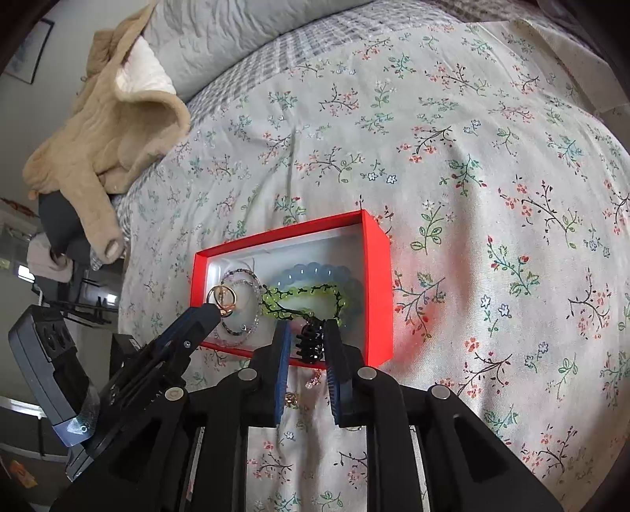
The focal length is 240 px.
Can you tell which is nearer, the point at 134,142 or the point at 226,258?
the point at 226,258

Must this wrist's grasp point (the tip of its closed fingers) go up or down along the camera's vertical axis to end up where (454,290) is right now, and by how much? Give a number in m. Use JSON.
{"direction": "up", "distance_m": 0.019}

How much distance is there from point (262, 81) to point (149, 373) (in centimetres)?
41.4

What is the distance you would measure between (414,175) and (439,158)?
0.098ft

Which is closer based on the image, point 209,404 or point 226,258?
point 209,404

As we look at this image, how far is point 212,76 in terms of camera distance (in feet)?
1.570

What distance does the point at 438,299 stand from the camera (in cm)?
15.2

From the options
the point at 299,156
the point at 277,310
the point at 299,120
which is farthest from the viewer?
the point at 299,120

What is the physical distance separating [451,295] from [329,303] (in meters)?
0.086

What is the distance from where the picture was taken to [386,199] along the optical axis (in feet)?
0.629

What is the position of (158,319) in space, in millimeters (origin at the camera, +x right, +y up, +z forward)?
(-246, -88, 338)

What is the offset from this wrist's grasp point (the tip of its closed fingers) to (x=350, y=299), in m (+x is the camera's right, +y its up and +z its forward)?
(0.024, 0.016, 0.015)

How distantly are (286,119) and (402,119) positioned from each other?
169 mm

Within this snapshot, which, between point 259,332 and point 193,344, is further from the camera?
point 259,332

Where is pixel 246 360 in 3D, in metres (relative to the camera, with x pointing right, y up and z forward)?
(-0.064, -0.098, 0.232)

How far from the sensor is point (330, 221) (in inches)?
6.00

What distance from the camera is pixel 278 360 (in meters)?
0.086

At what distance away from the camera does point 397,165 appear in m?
0.193

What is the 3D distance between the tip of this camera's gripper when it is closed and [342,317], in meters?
0.023

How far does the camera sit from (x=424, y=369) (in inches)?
5.63

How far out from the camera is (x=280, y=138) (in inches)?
12.27

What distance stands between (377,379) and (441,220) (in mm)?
141

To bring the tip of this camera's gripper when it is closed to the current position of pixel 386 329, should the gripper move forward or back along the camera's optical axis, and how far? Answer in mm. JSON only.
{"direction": "forward", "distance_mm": 22}

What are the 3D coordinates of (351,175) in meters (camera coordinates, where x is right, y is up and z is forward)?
(0.041, 0.085, 0.214)

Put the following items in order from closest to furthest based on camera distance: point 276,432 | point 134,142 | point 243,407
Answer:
point 243,407 → point 276,432 → point 134,142

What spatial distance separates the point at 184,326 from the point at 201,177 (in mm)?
345

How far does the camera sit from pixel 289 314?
163 mm
